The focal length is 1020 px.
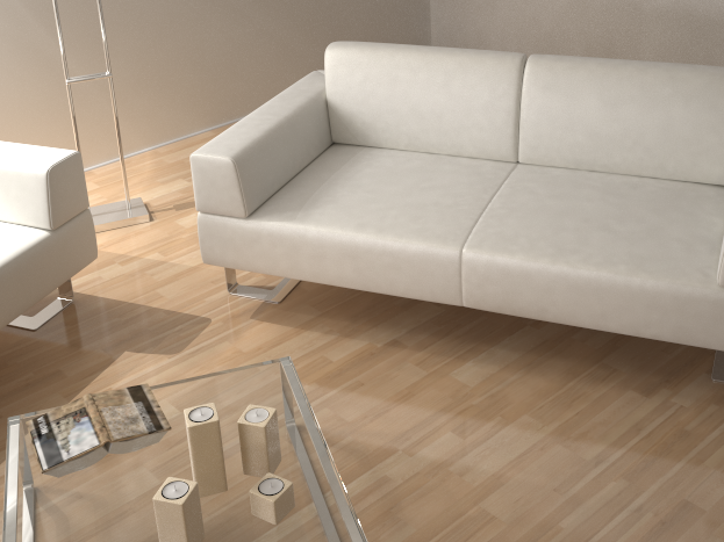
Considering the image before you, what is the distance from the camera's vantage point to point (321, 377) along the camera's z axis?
308cm

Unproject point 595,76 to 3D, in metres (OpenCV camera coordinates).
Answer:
(0.75, -0.62, 3.20)

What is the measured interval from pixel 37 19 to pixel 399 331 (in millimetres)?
2112

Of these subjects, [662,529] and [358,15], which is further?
[358,15]

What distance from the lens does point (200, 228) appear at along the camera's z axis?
3.26 metres

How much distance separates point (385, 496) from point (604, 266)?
0.83 m

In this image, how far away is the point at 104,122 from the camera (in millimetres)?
4538

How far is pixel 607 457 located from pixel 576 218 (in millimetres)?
687

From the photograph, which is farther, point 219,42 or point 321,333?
point 219,42

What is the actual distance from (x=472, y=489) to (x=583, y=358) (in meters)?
0.65

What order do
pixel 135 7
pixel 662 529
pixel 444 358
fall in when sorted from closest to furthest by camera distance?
pixel 662 529 → pixel 444 358 → pixel 135 7

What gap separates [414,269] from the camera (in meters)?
3.00

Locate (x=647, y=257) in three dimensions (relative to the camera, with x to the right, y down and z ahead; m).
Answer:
(0.78, -0.04, 2.79)

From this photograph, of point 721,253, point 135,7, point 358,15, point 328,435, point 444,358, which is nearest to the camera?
point 721,253

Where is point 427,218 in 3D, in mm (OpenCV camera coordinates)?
(195, -157, 3056)

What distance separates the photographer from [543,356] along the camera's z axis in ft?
10.2

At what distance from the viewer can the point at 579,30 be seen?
4932 mm

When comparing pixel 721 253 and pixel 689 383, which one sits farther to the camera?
pixel 689 383

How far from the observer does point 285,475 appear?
2.33 metres

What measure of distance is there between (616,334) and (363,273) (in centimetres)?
80

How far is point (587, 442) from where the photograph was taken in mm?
2751

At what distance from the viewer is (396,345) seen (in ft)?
10.5

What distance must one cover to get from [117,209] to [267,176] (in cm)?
109
